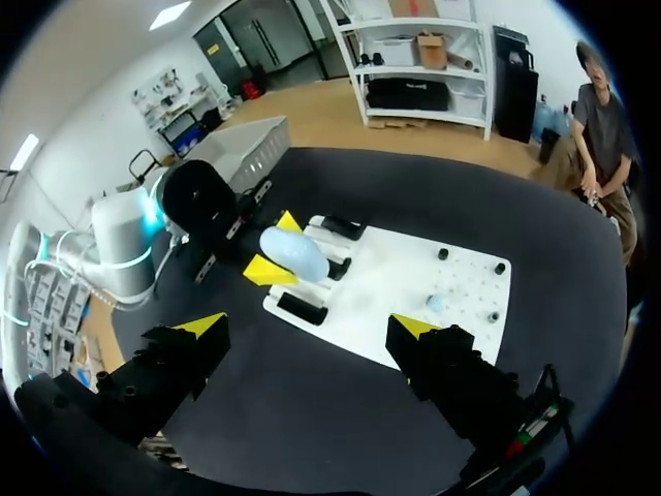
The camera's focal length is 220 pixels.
**Question:** Estimate depth: the spot at 239,279. Use inches. Return JSON.
**Answer:** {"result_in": 13.0}

**Question:** For this image, determine the depth of the spot at 335,227. Use inches. Return JSON.
**Answer:** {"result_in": 11.4}

**Question:** The white board among black pegs at 443,253 is how far from the camera (inches)? Return JSON.
**Answer:** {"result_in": 9.0}

**Question:** Estimate depth: the small pale-blue earbud at 436,302. Use inches. Return JSON.
**Answer:** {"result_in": 8.2}

**Question:** Say the depth of the spot at 164,271. Use inches. Return JSON.
**Answer:** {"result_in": 16.5}

**Question:** Compute the depth of the spot at 374,61 in camera coordinates. Use inches. Return JSON.
**Answer:** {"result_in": 51.0}

**Question:** What distance is the case at 294,253 from the camera at (inches)? Return JSON.
**Answer:** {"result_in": 5.9}

